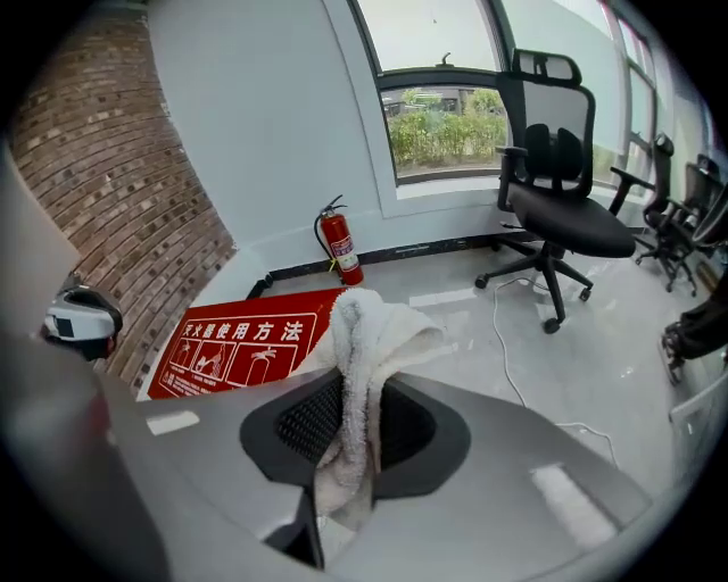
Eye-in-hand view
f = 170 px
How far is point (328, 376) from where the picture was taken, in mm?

89 mm

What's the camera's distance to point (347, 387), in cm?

9.1 cm

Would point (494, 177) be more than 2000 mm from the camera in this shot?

No

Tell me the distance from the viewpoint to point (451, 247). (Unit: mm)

1004 mm

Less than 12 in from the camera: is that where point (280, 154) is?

No

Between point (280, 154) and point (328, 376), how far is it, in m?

1.036 m

